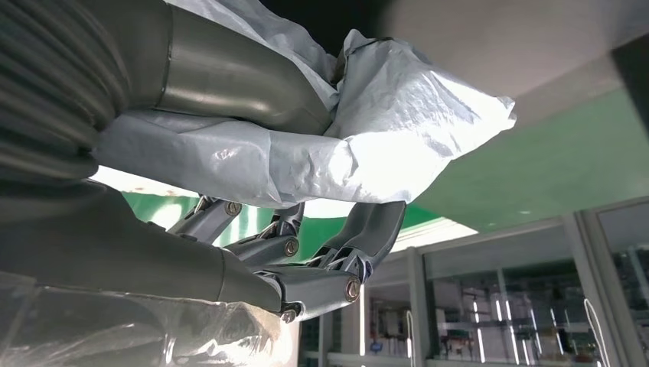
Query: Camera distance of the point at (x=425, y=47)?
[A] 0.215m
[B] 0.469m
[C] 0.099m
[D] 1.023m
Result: A
